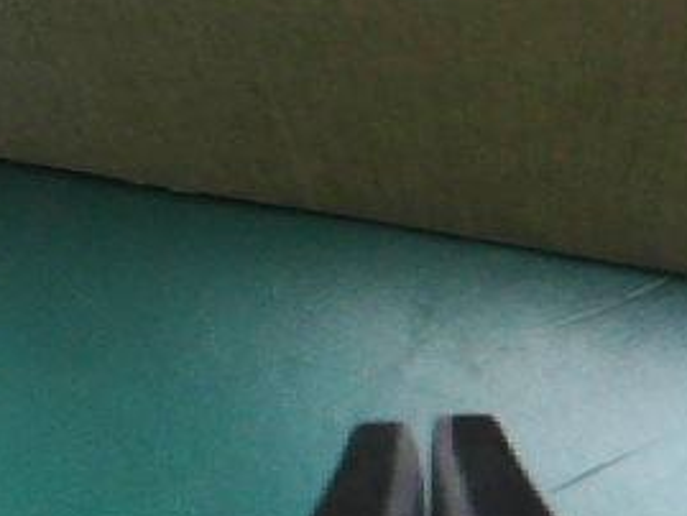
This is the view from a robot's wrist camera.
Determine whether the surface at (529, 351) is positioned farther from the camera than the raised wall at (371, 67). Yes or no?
yes
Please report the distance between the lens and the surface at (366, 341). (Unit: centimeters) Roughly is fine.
~23 cm
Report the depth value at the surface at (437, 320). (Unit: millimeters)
~228 mm
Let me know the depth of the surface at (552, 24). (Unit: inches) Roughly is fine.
~6 in
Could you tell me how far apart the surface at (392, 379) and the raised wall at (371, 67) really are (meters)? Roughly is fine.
~0.07 m
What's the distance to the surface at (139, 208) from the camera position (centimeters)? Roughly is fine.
~25 cm
